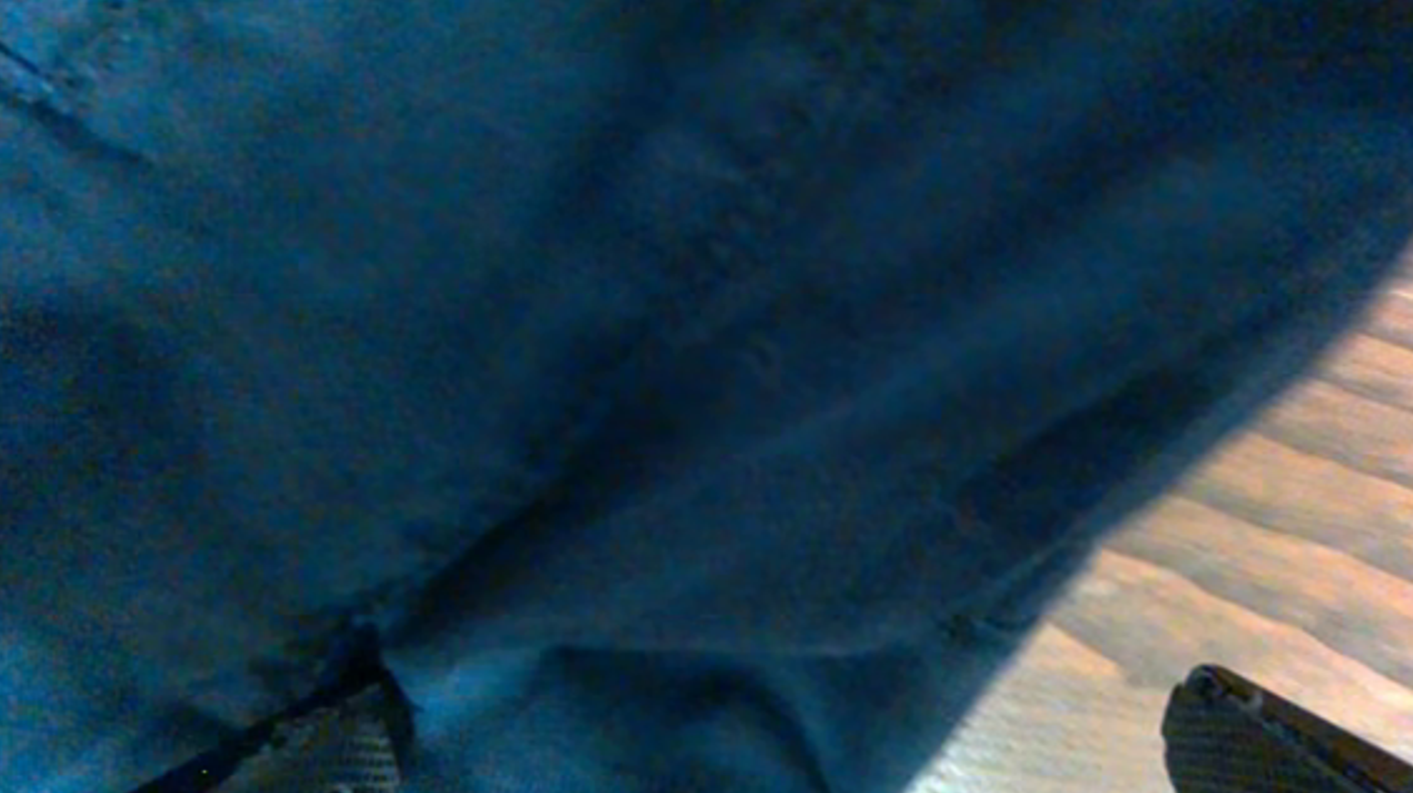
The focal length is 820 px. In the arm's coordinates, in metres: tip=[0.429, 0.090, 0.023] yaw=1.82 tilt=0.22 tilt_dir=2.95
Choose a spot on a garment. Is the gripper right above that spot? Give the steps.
Garment: pixel (621, 332)
Where the gripper would land: (764, 606)
Offset right in the image ≈ -0.020 m
Offset up in the image ≈ 0.040 m
Image right, in the arm's axes = (cos(yaw), sin(yaw)) = (cos(1.82), sin(1.82)) = (-0.247, 0.969)
Image up, in the arm's axes = (-sin(yaw), cos(yaw)) = (-0.969, -0.247)
Move = offset right * image right + offset up * image up = -0.020 * (-0.247, 0.969) + 0.040 * (-0.969, -0.247) = (-0.034, -0.029) m
New position = tip + move = (0.429, 0.090) + (-0.034, -0.029) = (0.395, 0.061) m
Distance to move = sqrt((-0.034)^2 + (-0.029)^2) = 0.045 m
Lined up (within 0.02 m)? 0.045 >= 0.02, so no
